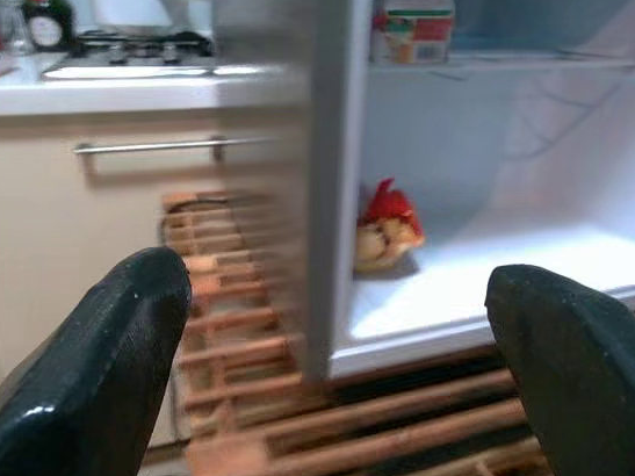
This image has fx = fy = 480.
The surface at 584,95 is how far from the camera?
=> About 0.522 m from the camera.
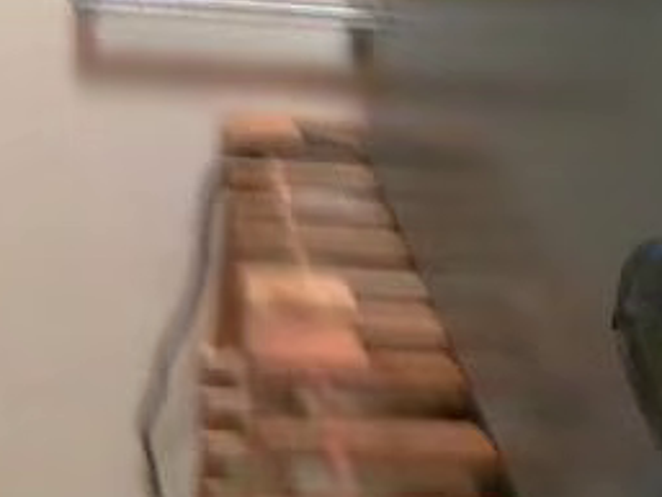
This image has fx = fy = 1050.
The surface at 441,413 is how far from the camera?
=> About 0.473 m from the camera.
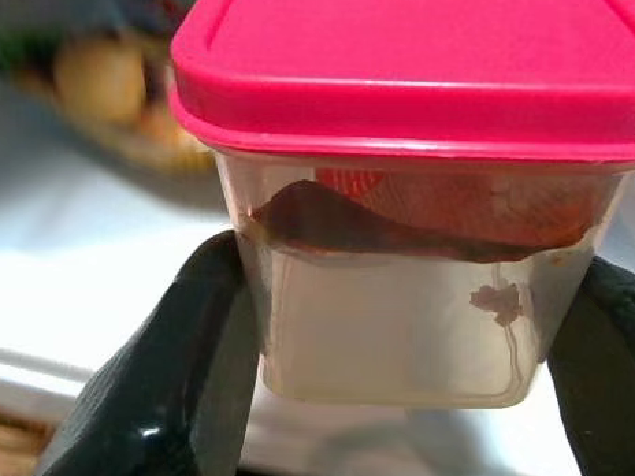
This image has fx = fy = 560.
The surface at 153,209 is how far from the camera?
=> About 0.205 m from the camera.
